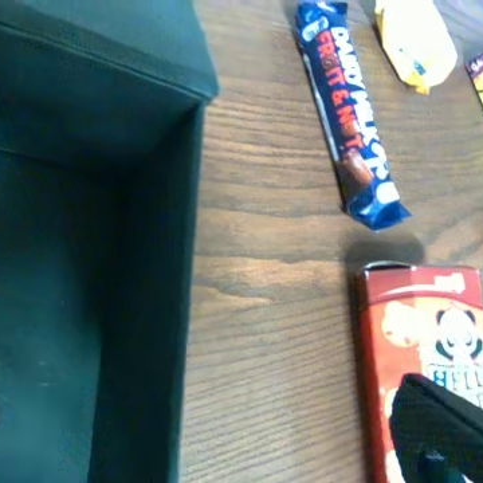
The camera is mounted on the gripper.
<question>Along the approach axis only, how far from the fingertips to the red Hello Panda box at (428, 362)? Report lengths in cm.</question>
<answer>approx. 10.2 centimetres</answer>
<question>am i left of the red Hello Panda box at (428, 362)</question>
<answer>yes</answer>
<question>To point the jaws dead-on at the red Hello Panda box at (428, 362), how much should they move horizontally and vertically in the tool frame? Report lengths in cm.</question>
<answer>12.4 centimetres to the right, 8.2 centimetres down</answer>
